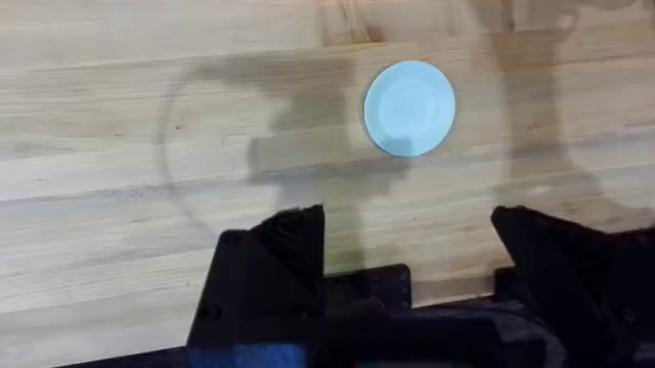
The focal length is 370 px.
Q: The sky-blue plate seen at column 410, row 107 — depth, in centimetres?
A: Estimated at 46 centimetres.
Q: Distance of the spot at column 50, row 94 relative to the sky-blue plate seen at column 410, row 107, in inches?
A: Straight line: 16 inches.
